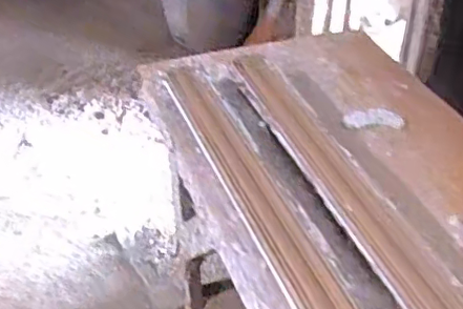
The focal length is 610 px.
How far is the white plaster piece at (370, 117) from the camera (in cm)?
130.2
